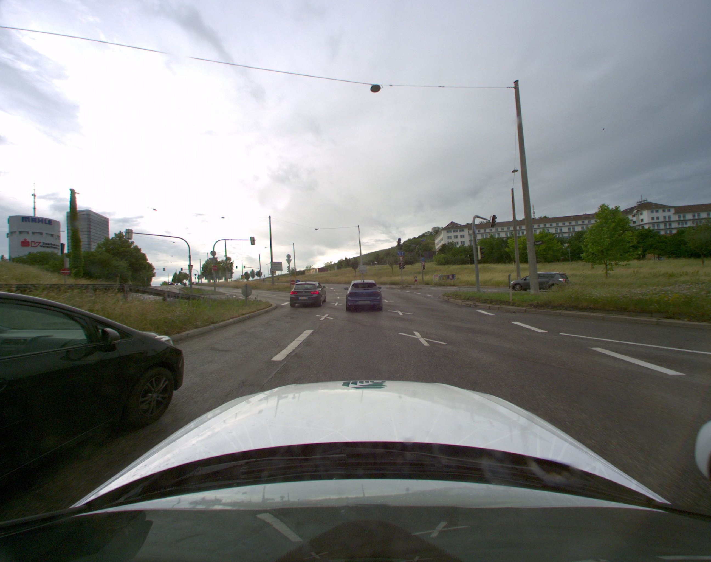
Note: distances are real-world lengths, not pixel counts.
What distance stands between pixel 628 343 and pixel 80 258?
4321 cm

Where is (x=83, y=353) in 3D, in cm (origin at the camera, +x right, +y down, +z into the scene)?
(-236, 62, 226)

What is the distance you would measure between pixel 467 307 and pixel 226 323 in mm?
10436

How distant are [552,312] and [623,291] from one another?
230 cm

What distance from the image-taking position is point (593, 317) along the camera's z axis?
8.93 metres

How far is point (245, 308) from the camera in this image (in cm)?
1264

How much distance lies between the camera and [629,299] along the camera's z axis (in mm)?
8949

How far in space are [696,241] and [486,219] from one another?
36.6m

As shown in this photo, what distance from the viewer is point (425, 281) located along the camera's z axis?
39963 millimetres

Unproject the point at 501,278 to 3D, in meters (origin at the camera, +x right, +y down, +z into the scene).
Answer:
(17.24, -0.11, 32.43)

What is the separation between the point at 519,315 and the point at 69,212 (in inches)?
1676

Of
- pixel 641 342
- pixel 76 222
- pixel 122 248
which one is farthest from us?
pixel 122 248

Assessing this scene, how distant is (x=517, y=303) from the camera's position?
11545 mm

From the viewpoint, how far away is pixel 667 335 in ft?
21.2

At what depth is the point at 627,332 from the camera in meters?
6.86

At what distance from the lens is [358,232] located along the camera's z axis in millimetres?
54583

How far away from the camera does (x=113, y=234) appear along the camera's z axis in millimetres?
53143

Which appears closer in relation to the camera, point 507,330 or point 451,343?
point 451,343

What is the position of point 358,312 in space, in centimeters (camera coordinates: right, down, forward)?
(-10, 146, 1199)

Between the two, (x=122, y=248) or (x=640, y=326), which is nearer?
(x=640, y=326)

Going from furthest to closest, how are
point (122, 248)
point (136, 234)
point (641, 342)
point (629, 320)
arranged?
point (122, 248) → point (136, 234) → point (629, 320) → point (641, 342)

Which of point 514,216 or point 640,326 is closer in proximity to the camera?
point 640,326

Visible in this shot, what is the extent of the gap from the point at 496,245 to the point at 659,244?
33522 mm
